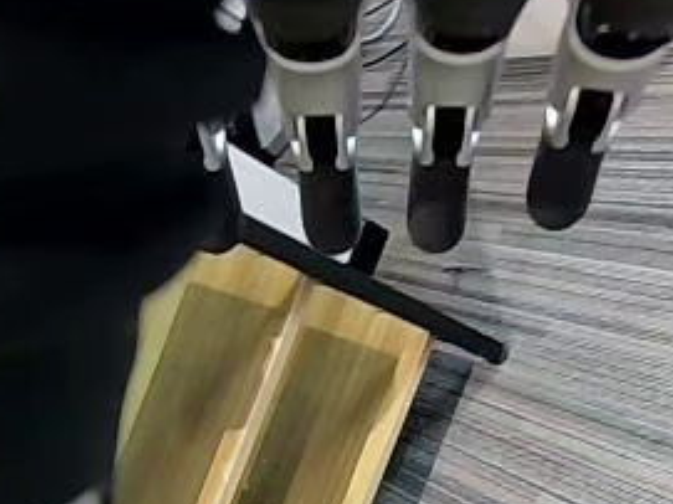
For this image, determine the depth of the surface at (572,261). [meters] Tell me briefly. From the lens, the surface at (572,261) is about 0.854 meters away.
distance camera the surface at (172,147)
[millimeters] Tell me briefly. The distance from the camera to the surface at (172,147) is 57 millimeters.
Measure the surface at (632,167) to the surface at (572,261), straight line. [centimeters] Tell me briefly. Going straight from the surface at (632,167) to the surface at (572,261) covers 10.9 centimeters.
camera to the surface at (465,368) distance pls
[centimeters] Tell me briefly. The depth of the surface at (465,368) is 89.9 centimeters.
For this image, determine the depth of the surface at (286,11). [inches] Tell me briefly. Measured from the camera, the surface at (286,11) is 4.6 inches away.
